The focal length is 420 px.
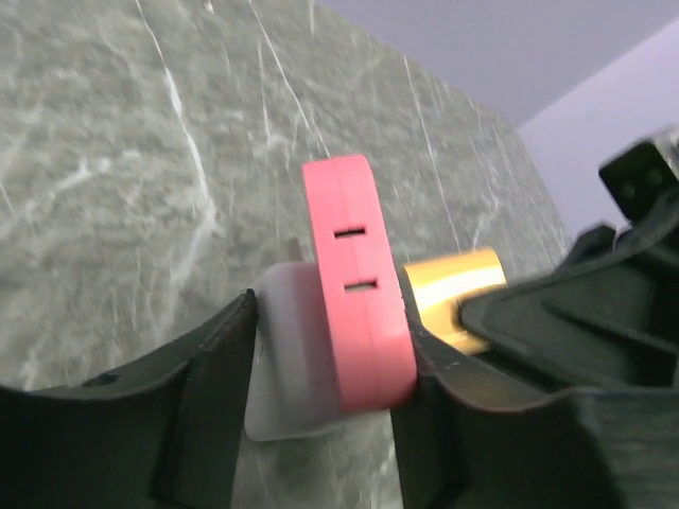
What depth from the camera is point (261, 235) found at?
220 mm

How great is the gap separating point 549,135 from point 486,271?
66.5 centimetres

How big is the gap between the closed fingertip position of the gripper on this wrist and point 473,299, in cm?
6.3

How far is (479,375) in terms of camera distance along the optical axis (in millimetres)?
81

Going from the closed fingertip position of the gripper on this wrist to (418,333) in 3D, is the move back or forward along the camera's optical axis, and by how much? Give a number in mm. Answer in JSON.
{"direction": "back", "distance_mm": 41}

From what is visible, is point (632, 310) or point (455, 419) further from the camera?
point (632, 310)

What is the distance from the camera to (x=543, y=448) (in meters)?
0.042

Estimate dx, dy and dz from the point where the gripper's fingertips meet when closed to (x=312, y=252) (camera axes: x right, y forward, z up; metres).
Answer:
(-0.009, 0.091, 0.020)

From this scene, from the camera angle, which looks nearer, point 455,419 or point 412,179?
point 455,419

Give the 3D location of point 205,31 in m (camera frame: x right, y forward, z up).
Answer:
(-0.086, 0.265, 0.146)

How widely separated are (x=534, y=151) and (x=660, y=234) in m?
0.637

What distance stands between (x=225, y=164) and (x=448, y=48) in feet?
1.366

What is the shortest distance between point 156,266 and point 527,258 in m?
0.425

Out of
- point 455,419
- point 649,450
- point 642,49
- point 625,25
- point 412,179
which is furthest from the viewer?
point 642,49

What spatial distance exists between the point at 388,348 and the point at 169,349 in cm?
5.0

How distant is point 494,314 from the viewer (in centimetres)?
16.4

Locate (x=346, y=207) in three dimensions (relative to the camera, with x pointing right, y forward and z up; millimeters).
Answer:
(2, 101, 12)

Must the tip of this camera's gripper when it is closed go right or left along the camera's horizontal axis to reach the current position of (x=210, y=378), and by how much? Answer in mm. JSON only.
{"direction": "left", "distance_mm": 24}

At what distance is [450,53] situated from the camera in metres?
0.531

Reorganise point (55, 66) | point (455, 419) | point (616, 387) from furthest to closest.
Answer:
1. point (55, 66)
2. point (616, 387)
3. point (455, 419)

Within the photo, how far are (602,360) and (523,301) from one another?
1.45 inches

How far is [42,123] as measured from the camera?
0.549 feet

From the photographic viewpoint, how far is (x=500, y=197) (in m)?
0.509

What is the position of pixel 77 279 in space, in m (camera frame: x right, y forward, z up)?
(-0.095, 0.151, -0.008)

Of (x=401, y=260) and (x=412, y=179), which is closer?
(x=401, y=260)

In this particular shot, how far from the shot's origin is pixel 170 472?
2.92 inches

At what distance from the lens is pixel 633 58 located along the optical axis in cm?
63.7
